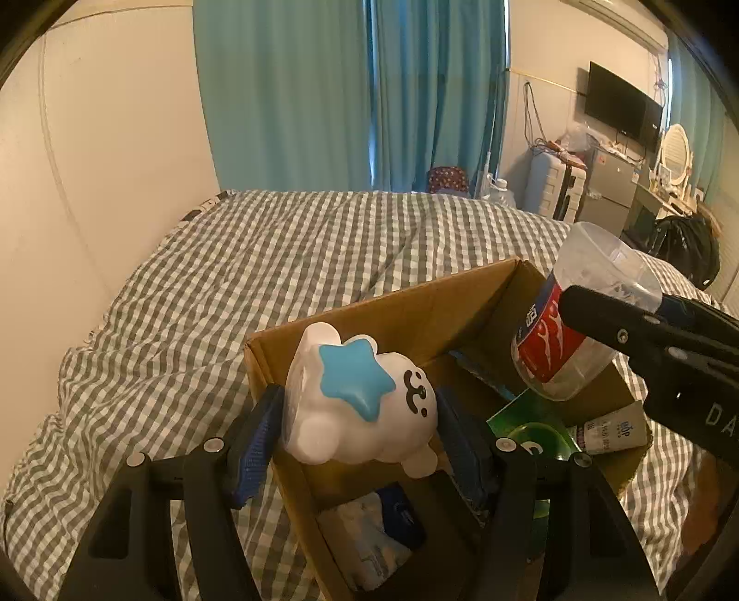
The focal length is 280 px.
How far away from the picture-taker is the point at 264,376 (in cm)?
14.3

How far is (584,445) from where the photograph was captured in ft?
0.437

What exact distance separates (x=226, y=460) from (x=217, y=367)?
194mm

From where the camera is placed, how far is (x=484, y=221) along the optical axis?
36.9cm

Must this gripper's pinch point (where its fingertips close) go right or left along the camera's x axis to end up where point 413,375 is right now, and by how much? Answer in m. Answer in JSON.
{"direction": "right", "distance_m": 0.019}

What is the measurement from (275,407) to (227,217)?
41.1 centimetres

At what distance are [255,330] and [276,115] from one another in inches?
30.04

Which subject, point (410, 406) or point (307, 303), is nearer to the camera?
point (410, 406)

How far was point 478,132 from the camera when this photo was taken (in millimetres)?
1499

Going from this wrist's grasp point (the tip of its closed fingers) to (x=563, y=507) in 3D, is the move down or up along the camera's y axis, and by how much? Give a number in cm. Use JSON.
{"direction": "down", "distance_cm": 1.8}

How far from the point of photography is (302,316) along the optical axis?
28.3 cm

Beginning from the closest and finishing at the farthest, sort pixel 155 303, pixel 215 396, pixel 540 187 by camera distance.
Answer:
1. pixel 215 396
2. pixel 155 303
3. pixel 540 187

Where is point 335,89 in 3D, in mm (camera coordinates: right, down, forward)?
(-106, -1019, 980)

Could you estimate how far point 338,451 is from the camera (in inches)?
3.13

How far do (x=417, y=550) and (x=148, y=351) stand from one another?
306mm

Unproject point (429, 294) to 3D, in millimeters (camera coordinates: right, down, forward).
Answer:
(43, -13, 168)

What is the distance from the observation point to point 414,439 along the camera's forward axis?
0.086 metres

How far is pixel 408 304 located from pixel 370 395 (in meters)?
0.095

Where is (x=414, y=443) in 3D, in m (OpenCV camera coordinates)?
(0.019, 0.042, 0.087)

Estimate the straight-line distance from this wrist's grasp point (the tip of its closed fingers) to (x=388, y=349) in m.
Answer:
0.065

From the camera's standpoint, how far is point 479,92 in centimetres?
129.4

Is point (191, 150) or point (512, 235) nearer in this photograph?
point (512, 235)

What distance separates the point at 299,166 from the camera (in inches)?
35.60

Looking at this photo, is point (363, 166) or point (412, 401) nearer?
point (412, 401)

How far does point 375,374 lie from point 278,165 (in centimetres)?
89.2

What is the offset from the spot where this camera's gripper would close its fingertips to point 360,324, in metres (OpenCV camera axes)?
(0.001, -0.030, 0.029)

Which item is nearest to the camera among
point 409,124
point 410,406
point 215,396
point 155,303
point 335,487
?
point 410,406
